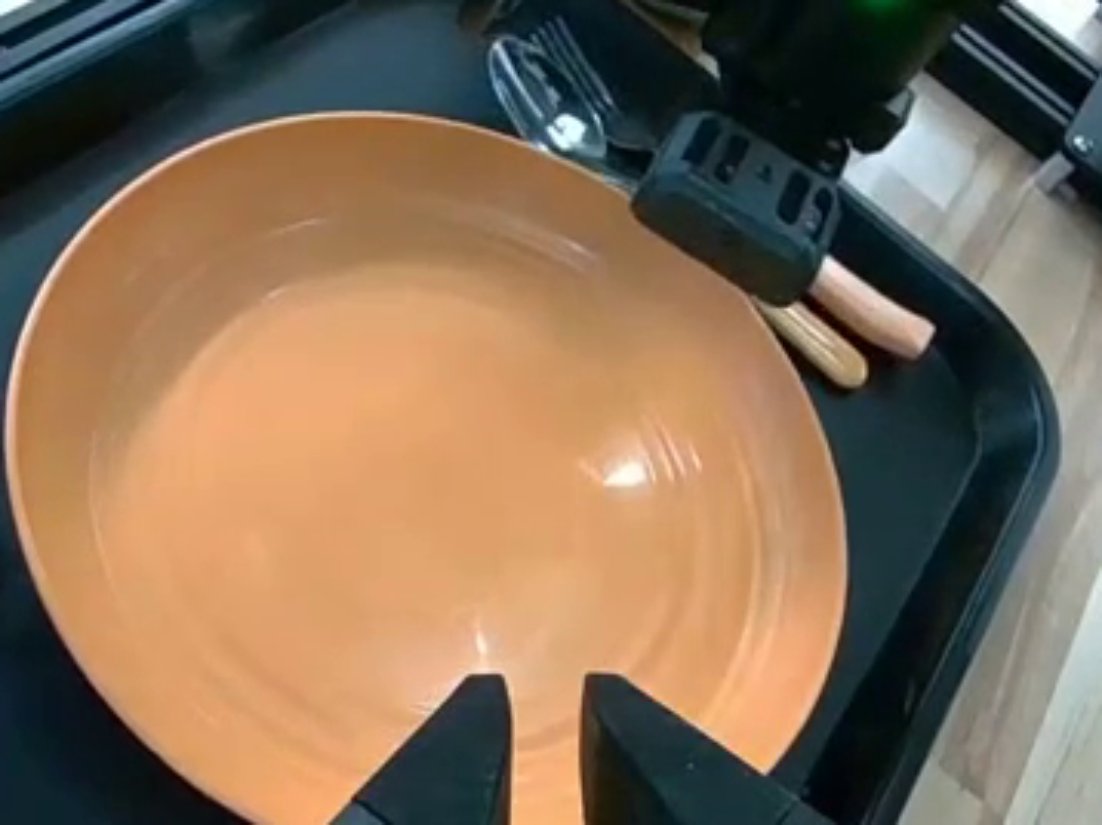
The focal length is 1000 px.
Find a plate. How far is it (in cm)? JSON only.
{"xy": [392, 450], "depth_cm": 31.6}
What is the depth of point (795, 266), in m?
0.27
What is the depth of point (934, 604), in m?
0.35
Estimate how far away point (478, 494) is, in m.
0.32
